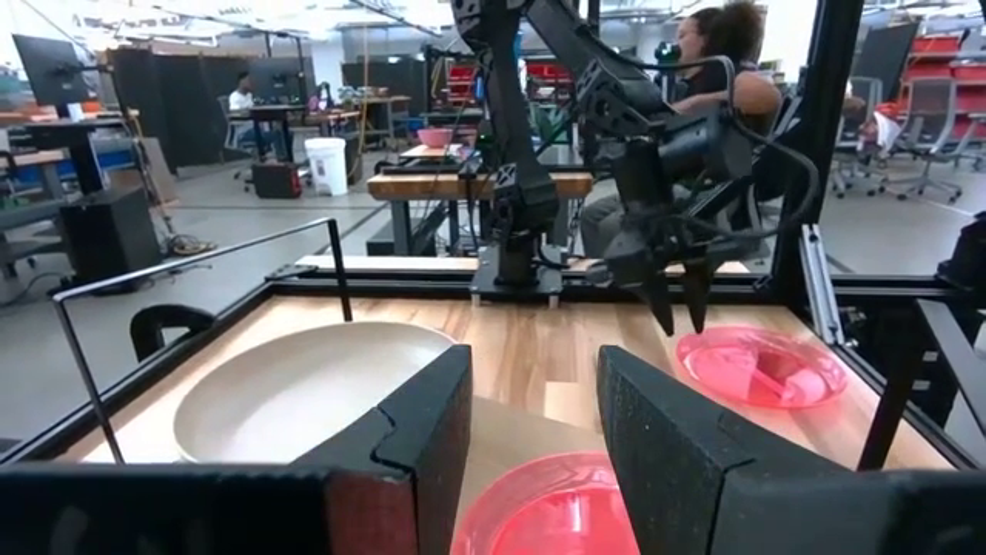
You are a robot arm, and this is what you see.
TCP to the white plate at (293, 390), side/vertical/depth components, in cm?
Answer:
left: 17.3 centimetres; down: 16.1 centimetres; forward: 24.6 centimetres
